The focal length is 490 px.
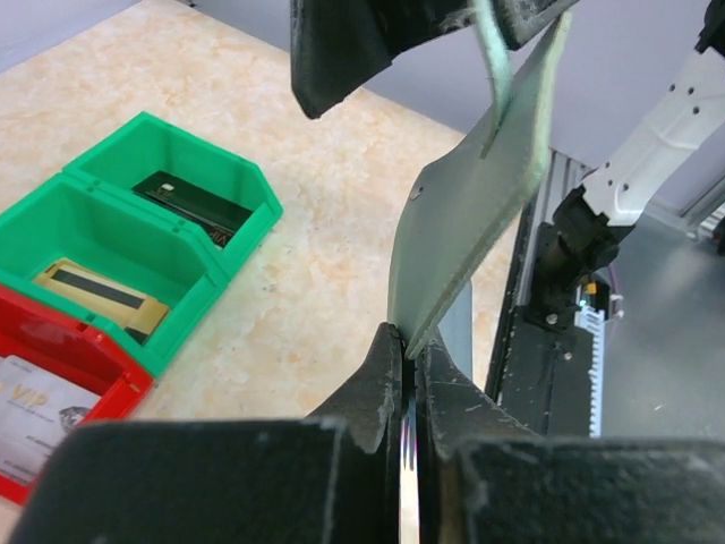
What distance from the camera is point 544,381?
0.565m

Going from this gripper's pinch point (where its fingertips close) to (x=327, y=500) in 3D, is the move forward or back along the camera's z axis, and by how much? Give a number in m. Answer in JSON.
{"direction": "back", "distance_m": 0.116}

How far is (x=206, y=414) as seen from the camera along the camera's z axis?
46.4 cm

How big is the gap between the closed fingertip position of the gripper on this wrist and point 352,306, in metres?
0.424

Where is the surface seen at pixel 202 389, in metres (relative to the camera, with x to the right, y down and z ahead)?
(-0.150, 0.111, 0.477)

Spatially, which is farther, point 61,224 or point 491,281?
point 491,281

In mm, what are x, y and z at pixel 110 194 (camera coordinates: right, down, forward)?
(-237, -74, 487)

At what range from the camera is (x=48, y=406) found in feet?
1.369

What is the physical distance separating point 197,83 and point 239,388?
0.482m

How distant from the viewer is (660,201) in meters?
0.848

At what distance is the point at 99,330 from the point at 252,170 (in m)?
0.234

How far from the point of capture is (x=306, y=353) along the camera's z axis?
1.720 feet

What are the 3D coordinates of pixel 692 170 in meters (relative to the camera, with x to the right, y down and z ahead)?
(0.571, -0.176, 0.788)

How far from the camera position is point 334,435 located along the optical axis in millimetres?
35

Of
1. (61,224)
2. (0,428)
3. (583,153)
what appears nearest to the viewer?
(0,428)

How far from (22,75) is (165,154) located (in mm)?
254

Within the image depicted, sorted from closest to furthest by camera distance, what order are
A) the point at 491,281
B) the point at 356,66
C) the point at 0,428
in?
the point at 356,66 < the point at 0,428 < the point at 491,281

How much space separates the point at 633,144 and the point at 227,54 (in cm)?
62.8

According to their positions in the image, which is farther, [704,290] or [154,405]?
[704,290]

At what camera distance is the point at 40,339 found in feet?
1.427

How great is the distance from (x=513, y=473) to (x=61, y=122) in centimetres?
73.8

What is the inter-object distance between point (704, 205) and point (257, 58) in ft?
2.670

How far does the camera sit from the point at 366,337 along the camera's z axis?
55.2cm

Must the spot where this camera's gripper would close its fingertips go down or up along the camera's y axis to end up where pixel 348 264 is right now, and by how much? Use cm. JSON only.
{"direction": "up", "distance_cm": 2.8}

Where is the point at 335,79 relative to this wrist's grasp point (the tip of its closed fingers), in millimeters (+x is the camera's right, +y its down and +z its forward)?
(-24, -89, 30)

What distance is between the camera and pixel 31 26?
0.688m

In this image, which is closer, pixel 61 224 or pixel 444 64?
pixel 61 224
